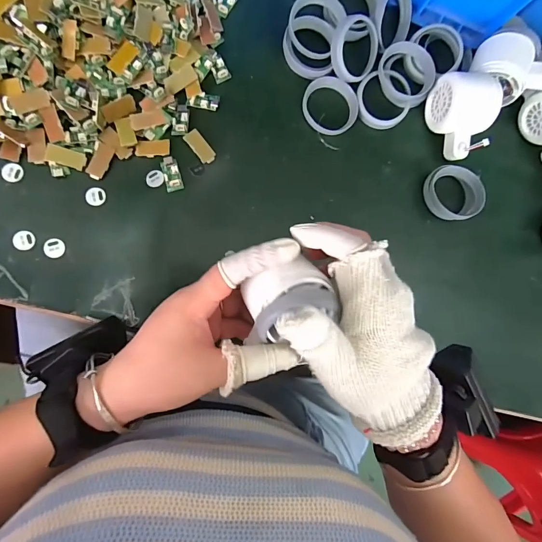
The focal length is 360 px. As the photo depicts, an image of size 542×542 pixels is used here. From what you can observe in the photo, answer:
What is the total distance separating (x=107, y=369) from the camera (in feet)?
0.775

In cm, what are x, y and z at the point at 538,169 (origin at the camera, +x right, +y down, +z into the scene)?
(32.1, -12.1, 43.2)

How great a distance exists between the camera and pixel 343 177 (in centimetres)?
38.1

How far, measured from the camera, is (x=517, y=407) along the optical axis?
396mm

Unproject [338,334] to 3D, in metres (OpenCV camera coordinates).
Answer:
(0.039, 0.037, 0.210)

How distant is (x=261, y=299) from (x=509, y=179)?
1.196 feet

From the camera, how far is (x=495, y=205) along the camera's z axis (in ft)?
1.355

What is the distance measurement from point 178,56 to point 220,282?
250mm

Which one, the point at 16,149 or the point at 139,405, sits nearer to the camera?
the point at 139,405

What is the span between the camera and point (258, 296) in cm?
24.1

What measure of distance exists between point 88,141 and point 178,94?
0.315 feet

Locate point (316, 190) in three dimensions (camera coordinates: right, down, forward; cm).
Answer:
(4.7, -8.4, 37.4)

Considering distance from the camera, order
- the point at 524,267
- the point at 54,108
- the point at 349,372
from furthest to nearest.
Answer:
the point at 524,267
the point at 54,108
the point at 349,372

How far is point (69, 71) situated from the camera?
1.062 ft

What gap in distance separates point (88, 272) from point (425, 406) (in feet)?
0.940

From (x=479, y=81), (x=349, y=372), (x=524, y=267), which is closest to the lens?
(x=349, y=372)

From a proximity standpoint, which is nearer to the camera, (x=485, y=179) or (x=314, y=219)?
(x=314, y=219)

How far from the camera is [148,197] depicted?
33.3cm

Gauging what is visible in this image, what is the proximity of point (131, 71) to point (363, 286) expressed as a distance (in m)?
0.292

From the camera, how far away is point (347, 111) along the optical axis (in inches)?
15.33

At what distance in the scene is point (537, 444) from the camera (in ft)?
2.661

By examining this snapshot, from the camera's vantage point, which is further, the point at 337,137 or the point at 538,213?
the point at 538,213

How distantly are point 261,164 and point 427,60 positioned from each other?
212 mm
